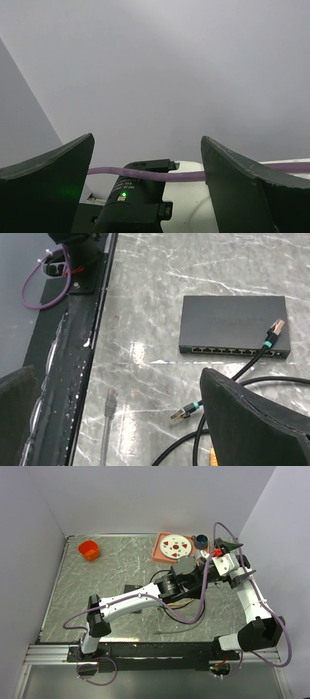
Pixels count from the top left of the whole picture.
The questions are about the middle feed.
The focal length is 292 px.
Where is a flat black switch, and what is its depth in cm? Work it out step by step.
Position in the image: (232, 322)
Edge pixels: (181, 322), (288, 327)
Span in pixels = sqrt((288 - 181)^2 + (327 - 322)^2) = 107 px
Actual span: about 15.9 cm
Distance from the camera = focal length * actual span / span in pixels = 292 * 15.9 / 107 = 43.4 cm
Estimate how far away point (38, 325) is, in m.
0.564
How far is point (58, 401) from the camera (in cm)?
46.9
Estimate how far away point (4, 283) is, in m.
0.654
